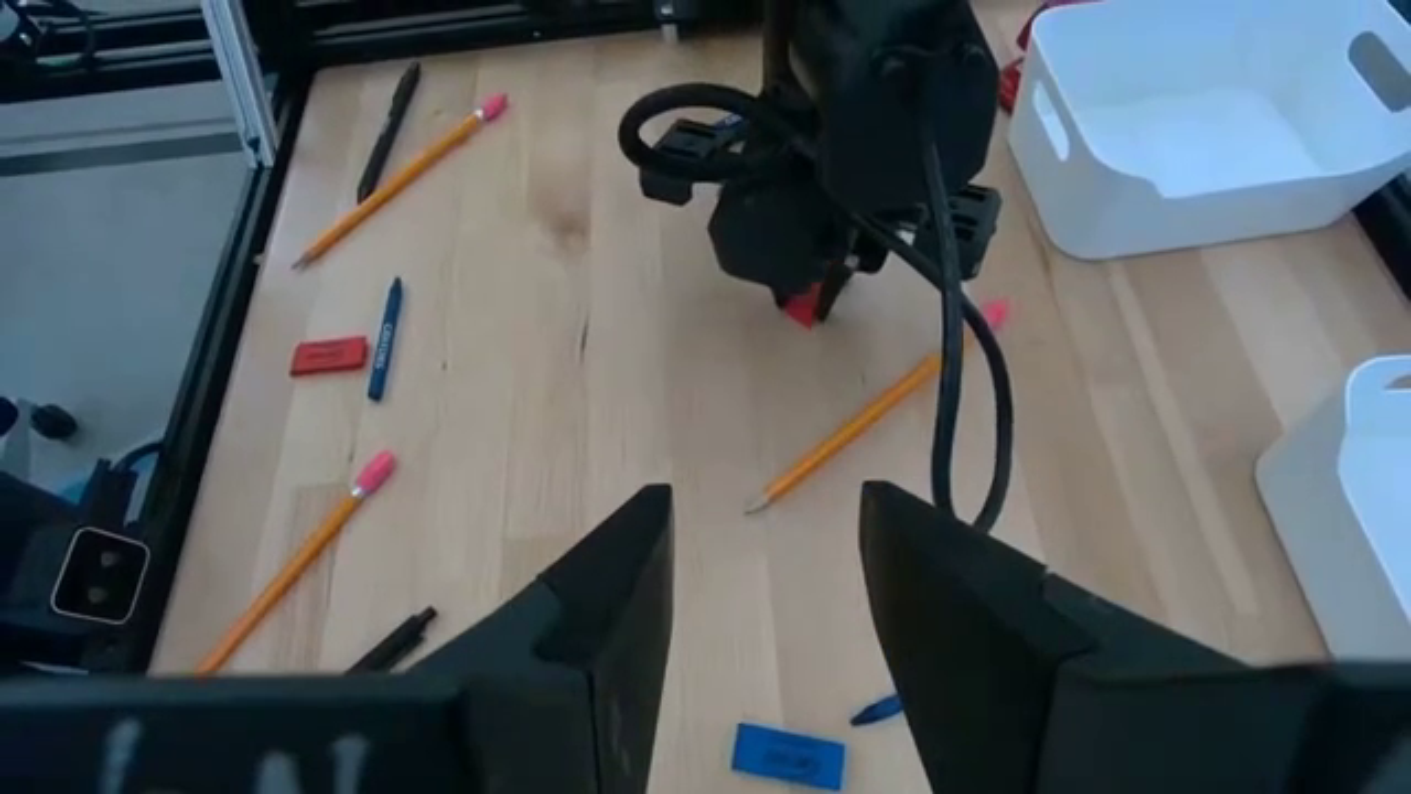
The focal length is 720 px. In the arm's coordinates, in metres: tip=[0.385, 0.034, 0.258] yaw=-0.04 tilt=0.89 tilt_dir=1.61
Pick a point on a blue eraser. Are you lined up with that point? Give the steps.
Blue eraser: pixel (785, 757)
Where the gripper would land if it went straight down: (785, 711)
Error right in the picture ~ -0.001 m
Error up in the picture ~ -0.020 m
Picture right, in the arm's axes = (cos(yaw), sin(yaw)) = (cos(-0.04), sin(-0.04)) = (0.999, -0.040)
Picture up, in the arm's axes = (-sin(yaw), cos(yaw)) = (0.040, 0.999)
Move = error right * picture right + error up * picture up = -0.001 * (0.999, -0.040) + (-0.020) * (0.040, 0.999) = (-0.002, -0.020) m
Goal = tip + move = (0.385, 0.034) + (-0.002, -0.020) = (0.383, 0.014) m
Distance to move = sqrt((-0.002)**2 + (-0.020)**2) = 0.02010 m
Lined up (within 0.02 m)? 0.02010 >= 0.02, so no
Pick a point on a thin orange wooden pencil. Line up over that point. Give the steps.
Thin orange wooden pencil: pixel (825, 448)
Where the gripper would land if it went straight down: (785, 711)
Error right in the picture ~ 0.029 m
Error up in the picture ~ 0.131 m
Picture right, in the arm's axes = (cos(yaw), sin(yaw)) = (cos(-0.04), sin(-0.04)) = (0.999, -0.040)
Picture up, in the arm's axes = (-sin(yaw), cos(yaw)) = (0.040, 0.999)
Move = error right * picture right + error up * picture up = 0.029 * (0.999, -0.040) + 0.131 * (0.040, 0.999) = (0.034, 0.130) m
Goal = tip + move = (0.385, 0.034) + (0.034, 0.130) = (0.419, 0.164) m
Distance to move = sqrt(0.034**2 + 0.130**2) = 0.134 m
Lined up before the move (within 0.02 m)? 0.134 >= 0.02, so no
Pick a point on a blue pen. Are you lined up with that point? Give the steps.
Blue pen: pixel (393, 294)
Where the gripper would land if it went straight down: (785, 711)
Error right in the picture ~ -0.243 m
Error up in the picture ~ 0.252 m
Picture right, in the arm's axes = (cos(yaw), sin(yaw)) = (cos(-0.04), sin(-0.04)) = (0.999, -0.040)
Picture up, in the arm's axes = (-sin(yaw), cos(yaw)) = (0.040, 0.999)
Move = error right * picture right + error up * picture up = -0.243 * (0.999, -0.040) + 0.252 * (0.040, 0.999) = (-0.233, 0.261) m
Goal = tip + move = (0.385, 0.034) + (-0.233, 0.261) = (0.152, 0.295) m
Distance to move = sqrt((-0.233)**2 + 0.261**2) = 0.350 m
Lined up (within 0.02 m)? 0.350 >= 0.02, so no
